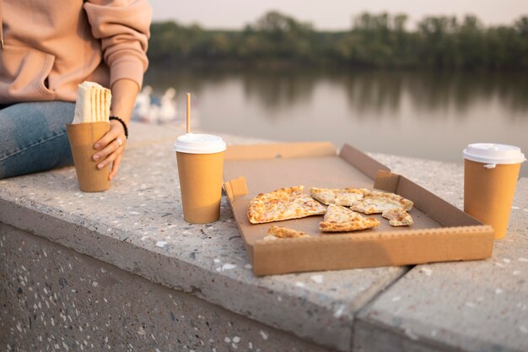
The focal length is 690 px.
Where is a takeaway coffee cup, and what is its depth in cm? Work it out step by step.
Position in the image: (491, 182)
Endpoints: (492, 143), (495, 238)
Size in pixels = √((495 − 492)² + (238 − 143)²) = 95 px
True size ≈ 14.3 cm
Distance = focal length × true size ÷ size in pixels = 690 × 14.3 ÷ 95 = 103.9 cm
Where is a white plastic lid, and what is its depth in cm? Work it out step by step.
Position in the image: (493, 154)
Endpoints: (464, 151), (524, 155)
Size in pixels = √((524 − 464)² + (155 − 151)²) = 60 px
True size ≈ 9.0 cm
Distance = focal length × true size ÷ size in pixels = 690 × 9.0 ÷ 60 = 103.5 cm
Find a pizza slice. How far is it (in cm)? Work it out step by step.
Position in the image: (282, 206)
Endpoints: (247, 209), (325, 208)
Size in pixels = √((325 − 247)² + (209 − 208)²) = 78 px
True size ≈ 12.9 cm
Distance = focal length × true size ÷ size in pixels = 690 × 12.9 ÷ 78 = 114.1 cm
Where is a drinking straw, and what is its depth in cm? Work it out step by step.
Position in the image: (188, 112)
Endpoints: (188, 93), (188, 132)
Size in pixels = 132 − 93 = 39 px
True size ≈ 6.4 cm
Distance = focal length × true size ÷ size in pixels = 690 × 6.4 ÷ 39 = 113.2 cm
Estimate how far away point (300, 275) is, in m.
0.95
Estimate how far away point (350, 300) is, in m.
0.90
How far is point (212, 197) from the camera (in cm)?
113.9
